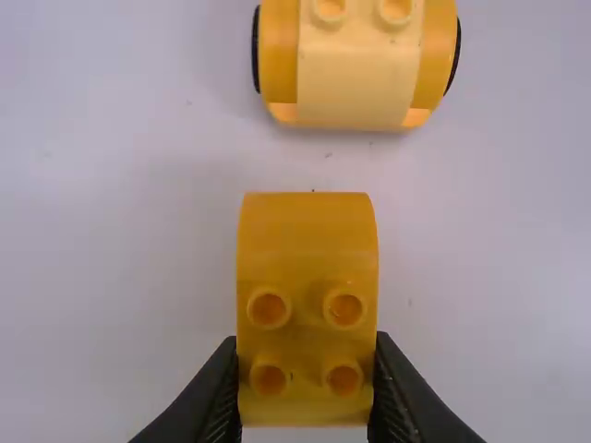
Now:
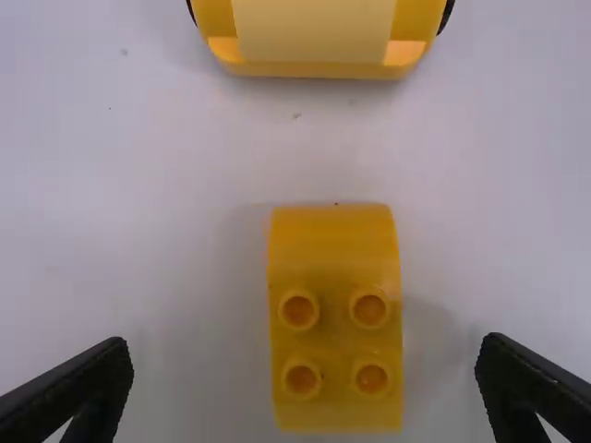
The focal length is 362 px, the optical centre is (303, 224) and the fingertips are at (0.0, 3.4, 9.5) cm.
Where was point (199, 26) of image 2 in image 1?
[263, 94]
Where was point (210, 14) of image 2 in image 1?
[274, 86]
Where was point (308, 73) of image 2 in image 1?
[343, 128]
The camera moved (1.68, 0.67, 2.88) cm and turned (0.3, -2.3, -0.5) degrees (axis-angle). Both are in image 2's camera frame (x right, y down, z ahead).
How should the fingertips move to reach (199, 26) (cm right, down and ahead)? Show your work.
Match in image 1: (263, 94)
Lens distortion: small
With the camera's turn undone = (263, 94) rotated by (-0.3, 2.3, 0.5) degrees = (279, 96)
Shift in x = 279 - 199 = 80 px
Pixels from centre = 279 - 303 = -24 px
Depth = (focal length · move right - pixels from centre · move ahead) / shift = (362 · 1.68 - (-24) · 2.88) / 80 = (608.16 - (-69.12)) / 80 = 677.28 / 80 = 8.5 cm
Right of the camera = (x - centre x) · depth / focal length = (199 - 303) · 8.5 / 362 = -2.4 cm
Down from the camera = (y - centre y) · depth / focal length = (26 - 224) · 8.5 / 362 = -4.6 cm
Offset = (right, down, depth) - fingertips = (-2.4, -4.6, 8.5) - (0.0, 3.4, 9.5) = (-2.4, -8.0, -1.0) cm
Is that point where the fingertips would close? no
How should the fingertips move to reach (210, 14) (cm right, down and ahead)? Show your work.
Match in image 1: (274, 86)
Lens distortion: small
With the camera's turn undone = (274, 86) rotated by (-0.3, 2.3, 0.5) degrees = (290, 88)
Shift in x = 290 - 210 = 80 px
Pixels from centre = 290 - 303 = -13 px
Depth = (focal length · move right - pixels from centre · move ahead) / shift = (362 · 1.68 - (-13) · 2.88) / 80 = (608.16 - (-37.44)) / 80 = 645.6 / 80 = 8.1 cm
Right of the camera = (x - centre x) · depth / focal length = (210 - 303) · 8.1 / 362 = -2.1 cm
Down from the camera = (y - centre y) · depth / focal length = (14 - 224) · 8.1 / 362 = -4.7 cm
Offset = (right, down, depth) - fingertips = (-2.1, -4.7, 8.1) - (0.0, 3.4, 9.5) = (-2.1, -8.1, -1.4) cm
Is that point where the fingertips would close? no
